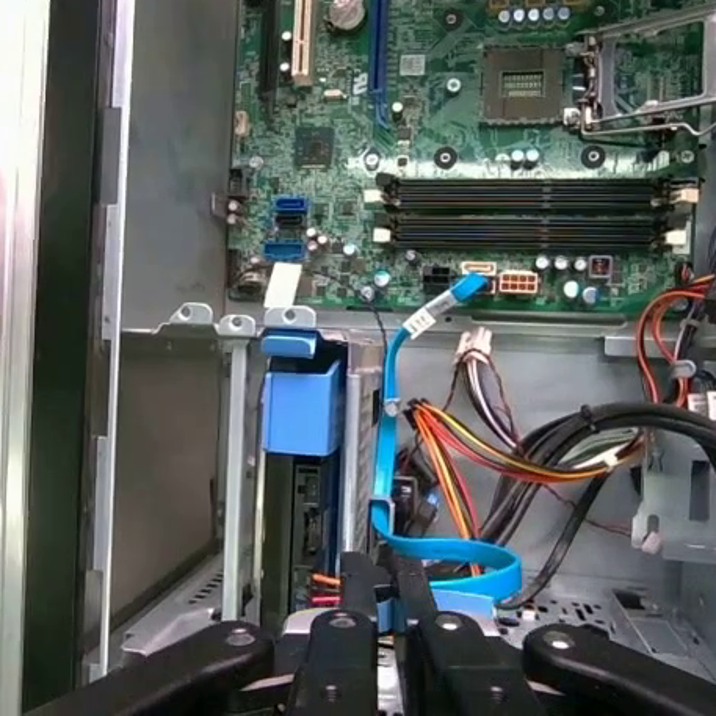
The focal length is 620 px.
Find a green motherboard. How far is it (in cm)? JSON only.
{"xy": [412, 151], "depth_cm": 33.4}
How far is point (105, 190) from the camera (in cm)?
20.3
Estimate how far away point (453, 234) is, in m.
0.324
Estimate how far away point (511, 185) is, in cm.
32.0
